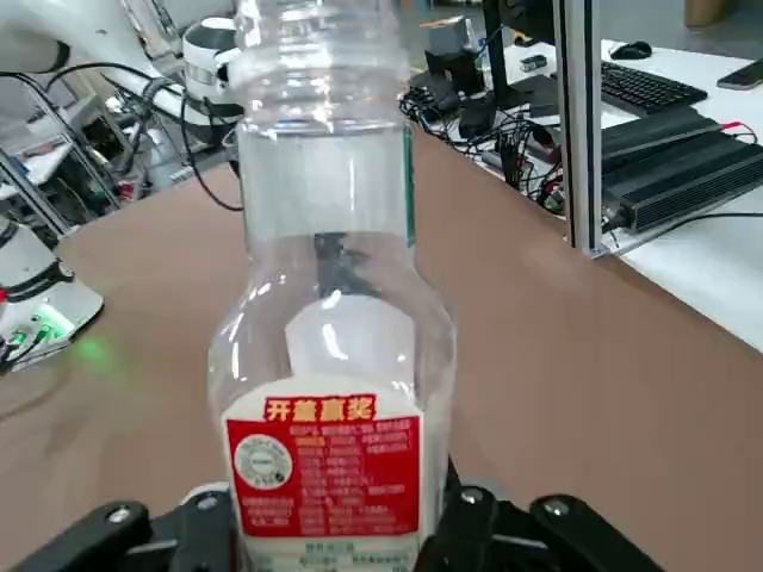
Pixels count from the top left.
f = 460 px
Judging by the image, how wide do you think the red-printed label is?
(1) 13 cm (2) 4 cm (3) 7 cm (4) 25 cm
(2)
